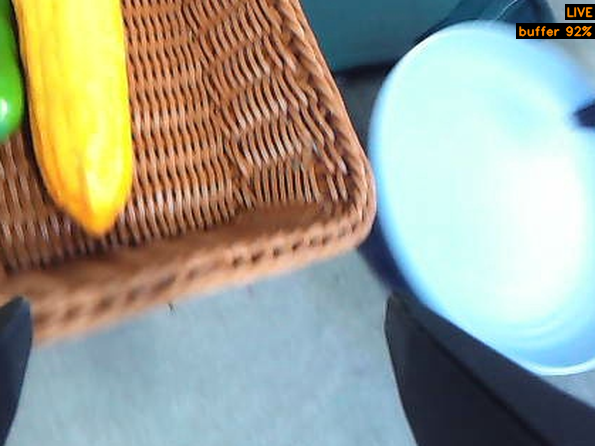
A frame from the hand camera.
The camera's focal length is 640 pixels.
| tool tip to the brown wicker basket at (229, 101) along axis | 22.6 cm |
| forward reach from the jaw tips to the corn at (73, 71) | 16.5 cm |
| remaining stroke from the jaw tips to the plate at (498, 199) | 27.2 cm |
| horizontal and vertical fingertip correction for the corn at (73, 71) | left 6.0 cm, up 0.9 cm |
